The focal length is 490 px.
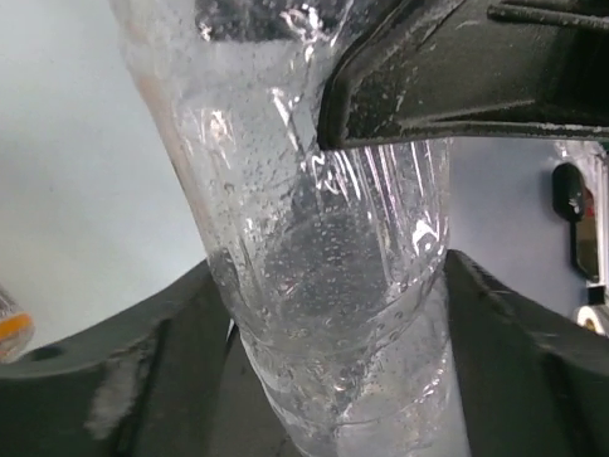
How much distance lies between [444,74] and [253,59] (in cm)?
3.4

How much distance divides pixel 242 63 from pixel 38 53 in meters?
0.26

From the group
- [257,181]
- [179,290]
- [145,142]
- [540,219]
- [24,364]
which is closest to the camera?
[24,364]

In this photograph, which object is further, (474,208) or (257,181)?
(474,208)

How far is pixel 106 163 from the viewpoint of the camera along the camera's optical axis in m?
0.30

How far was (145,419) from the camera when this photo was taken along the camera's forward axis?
0.08 metres

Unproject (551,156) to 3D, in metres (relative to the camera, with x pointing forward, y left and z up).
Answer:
(0.719, -0.379, 0.110)

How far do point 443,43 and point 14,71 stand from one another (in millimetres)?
273

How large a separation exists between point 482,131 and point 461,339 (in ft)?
0.17

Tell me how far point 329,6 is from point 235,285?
0.06m

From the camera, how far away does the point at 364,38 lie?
0.08 m

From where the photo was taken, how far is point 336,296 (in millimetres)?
112

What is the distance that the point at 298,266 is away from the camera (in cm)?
10.7

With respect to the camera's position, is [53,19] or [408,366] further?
[53,19]

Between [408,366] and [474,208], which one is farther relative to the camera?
[474,208]

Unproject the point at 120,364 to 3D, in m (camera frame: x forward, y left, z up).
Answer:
(0.074, 0.027, -0.020)

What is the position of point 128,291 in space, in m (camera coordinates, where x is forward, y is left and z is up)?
(0.291, 0.100, -0.036)

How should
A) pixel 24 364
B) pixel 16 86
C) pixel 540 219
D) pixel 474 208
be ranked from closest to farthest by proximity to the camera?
pixel 24 364
pixel 16 86
pixel 474 208
pixel 540 219

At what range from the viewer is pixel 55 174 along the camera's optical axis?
28.0 centimetres

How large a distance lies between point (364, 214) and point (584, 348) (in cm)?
4.7

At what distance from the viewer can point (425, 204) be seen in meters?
0.11

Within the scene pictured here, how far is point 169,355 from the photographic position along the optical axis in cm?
9.2

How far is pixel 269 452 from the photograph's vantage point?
322 mm
